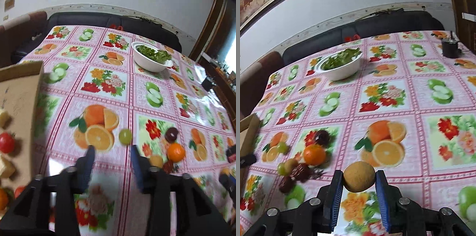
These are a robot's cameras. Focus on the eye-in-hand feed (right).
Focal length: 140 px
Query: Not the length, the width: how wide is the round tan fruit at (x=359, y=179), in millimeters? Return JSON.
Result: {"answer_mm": 26}
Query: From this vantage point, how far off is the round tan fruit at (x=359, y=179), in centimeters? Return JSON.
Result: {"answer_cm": 11.0}
